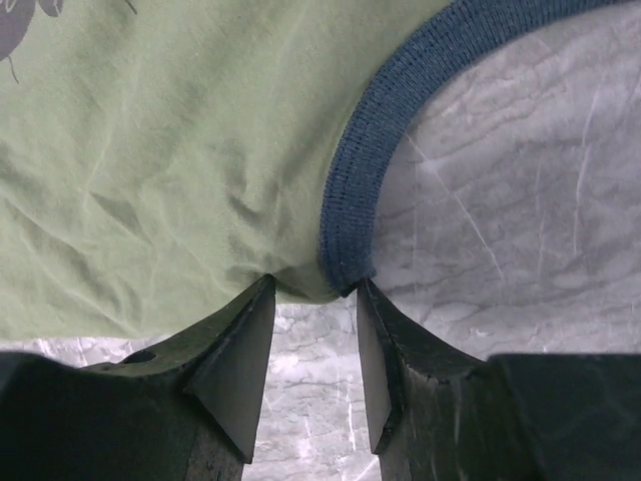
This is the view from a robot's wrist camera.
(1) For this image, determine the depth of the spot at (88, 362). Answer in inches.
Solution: Around 8.6 inches.
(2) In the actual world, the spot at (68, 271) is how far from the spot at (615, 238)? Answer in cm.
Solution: Around 22.2 centimetres.
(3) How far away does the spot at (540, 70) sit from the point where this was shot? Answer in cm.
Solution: Around 10.7 centimetres.
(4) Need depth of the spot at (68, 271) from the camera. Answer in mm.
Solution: Around 184 millimetres.
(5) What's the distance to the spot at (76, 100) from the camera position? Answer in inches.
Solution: Around 5.9 inches.
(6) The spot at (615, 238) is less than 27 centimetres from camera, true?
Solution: Yes.
